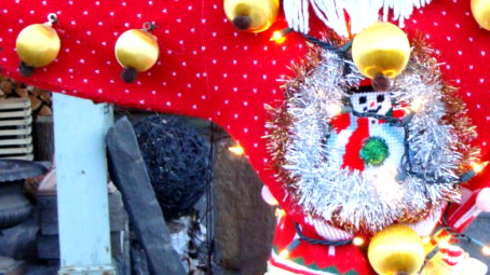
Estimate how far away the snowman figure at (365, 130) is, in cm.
206.2
